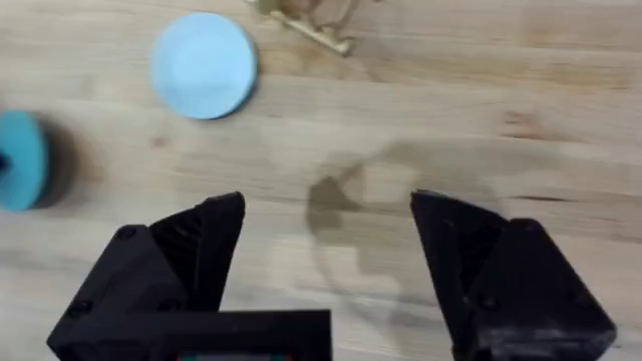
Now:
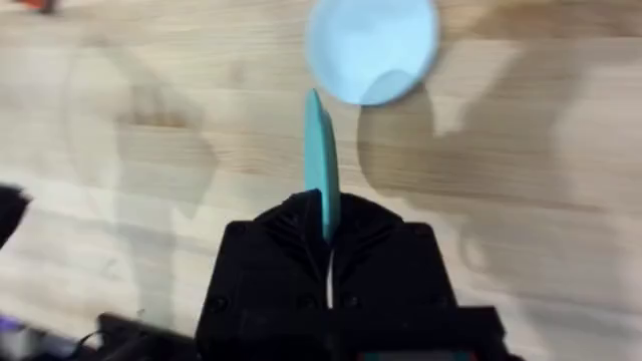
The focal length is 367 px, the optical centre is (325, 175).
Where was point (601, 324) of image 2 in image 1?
[385, 312]
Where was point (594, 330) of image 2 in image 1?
[380, 318]
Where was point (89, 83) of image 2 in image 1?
out of view
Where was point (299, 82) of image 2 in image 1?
[144, 99]
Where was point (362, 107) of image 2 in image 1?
[197, 123]
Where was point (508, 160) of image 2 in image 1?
[310, 170]
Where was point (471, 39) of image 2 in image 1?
[282, 75]
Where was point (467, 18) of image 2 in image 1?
[279, 60]
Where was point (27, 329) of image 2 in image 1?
out of view
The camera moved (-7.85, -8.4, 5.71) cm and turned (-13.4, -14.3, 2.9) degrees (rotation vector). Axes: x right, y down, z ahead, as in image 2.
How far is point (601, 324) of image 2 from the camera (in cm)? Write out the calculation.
Same point in image 1: (385, 312)
Lens distortion: small
With the camera's turn undone = (385, 312) rotated by (13.4, 14.3, -2.9) degrees = (484, 221)
Parallax in x = 484 - 601 = -117 px
Pixels from centre = 484 - 325 = 159 px
Depth = (focal length * move right - pixels from centre * move ahead) / parallax = (367 * (-7.85) - 159 * 5.71) / (-117) = (-2880.95 - 907.89) / (-117) = -3788.84 / (-117) = 32.4 cm
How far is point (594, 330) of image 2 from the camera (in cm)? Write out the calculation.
Same point in image 1: (380, 318)
Lens distortion: small
With the camera's turn undone = (380, 318) rotated by (13.4, 14.3, -2.9) degrees = (478, 227)
Parallax in x = 478 - 594 = -116 px
Pixels from centre = 478 - 325 = 153 px
Depth = (focal length * move right - pixels from centre * move ahead) / parallax = (367 * (-7.85) - 153 * 5.71) / (-116) = (-2880.95 - 873.63) / (-116) = -3754.58 / (-116) = 32.4 cm
